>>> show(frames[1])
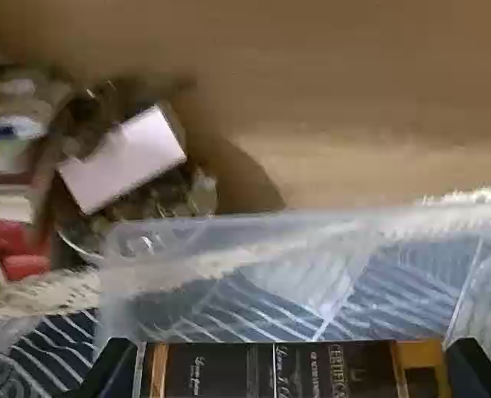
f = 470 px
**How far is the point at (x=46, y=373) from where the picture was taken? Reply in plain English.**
The photo places the point at (x=46, y=373) at a depth of 23.2 cm.

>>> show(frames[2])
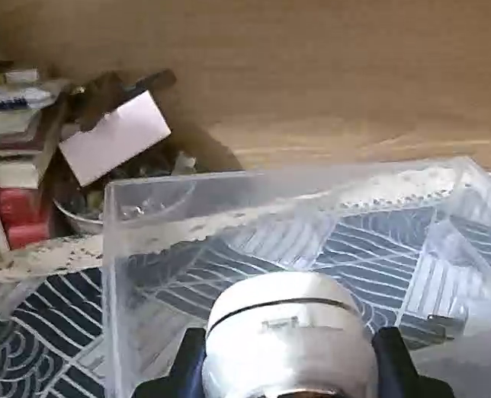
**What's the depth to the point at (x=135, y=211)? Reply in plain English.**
The camera depth at the point at (x=135, y=211) is 29.4 cm.

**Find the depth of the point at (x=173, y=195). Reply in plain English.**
The camera is separated from the point at (x=173, y=195) by 29.2 cm.

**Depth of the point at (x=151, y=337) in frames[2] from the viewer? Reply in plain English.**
The point at (x=151, y=337) in frames[2] has a depth from the camera of 26.7 cm.

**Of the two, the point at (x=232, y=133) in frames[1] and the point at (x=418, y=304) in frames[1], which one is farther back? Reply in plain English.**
Given the point at (x=232, y=133) in frames[1] and the point at (x=418, y=304) in frames[1], the farther one from the lens is the point at (x=232, y=133) in frames[1].

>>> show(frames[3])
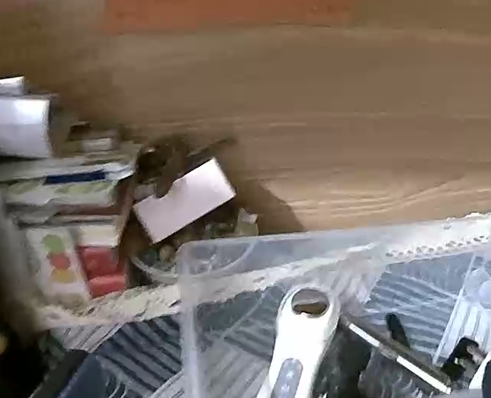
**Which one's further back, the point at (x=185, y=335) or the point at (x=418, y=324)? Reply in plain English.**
Of the two, the point at (x=185, y=335) and the point at (x=418, y=324), the farther is the point at (x=418, y=324).

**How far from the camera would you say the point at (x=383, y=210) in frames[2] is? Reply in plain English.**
The distance from the camera to the point at (x=383, y=210) in frames[2] is 37.7 cm.

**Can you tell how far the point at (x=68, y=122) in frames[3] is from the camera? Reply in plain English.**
The camera is separated from the point at (x=68, y=122) in frames[3] by 36.5 cm.

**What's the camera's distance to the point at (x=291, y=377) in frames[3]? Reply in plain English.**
The distance between the lens and the point at (x=291, y=377) in frames[3] is 27.7 cm.

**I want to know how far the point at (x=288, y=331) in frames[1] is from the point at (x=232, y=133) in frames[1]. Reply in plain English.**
A straight line from the point at (x=288, y=331) in frames[1] to the point at (x=232, y=133) in frames[1] would be 15.2 cm long.

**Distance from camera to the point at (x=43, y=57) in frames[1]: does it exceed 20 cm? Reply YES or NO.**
YES.

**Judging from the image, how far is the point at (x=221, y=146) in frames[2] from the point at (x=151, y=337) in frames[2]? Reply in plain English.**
The vector from the point at (x=221, y=146) in frames[2] to the point at (x=151, y=337) in frames[2] has a length of 19.1 cm.

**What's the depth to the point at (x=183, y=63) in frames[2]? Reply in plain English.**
In camera coordinates, the point at (x=183, y=63) in frames[2] has a depth of 36.0 cm.

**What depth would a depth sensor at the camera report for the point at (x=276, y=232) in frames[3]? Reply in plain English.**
The camera is separated from the point at (x=276, y=232) in frames[3] by 46.1 cm.

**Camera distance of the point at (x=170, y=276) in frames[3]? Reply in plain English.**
The camera sees the point at (x=170, y=276) in frames[3] at a depth of 34.5 cm.

